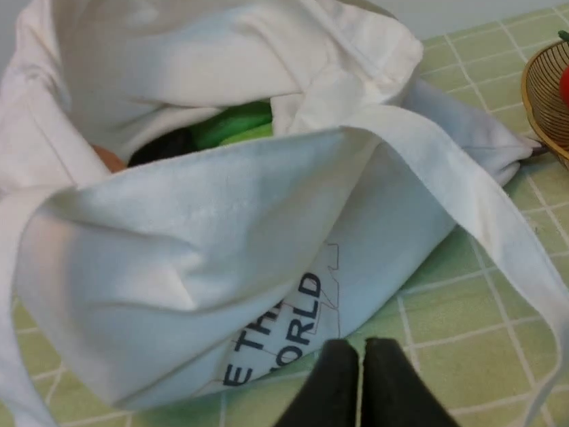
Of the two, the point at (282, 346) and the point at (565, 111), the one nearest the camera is the point at (282, 346).
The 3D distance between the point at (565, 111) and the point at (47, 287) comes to 334mm.
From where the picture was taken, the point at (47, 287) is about 224mm away.
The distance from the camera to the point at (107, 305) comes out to 234mm.
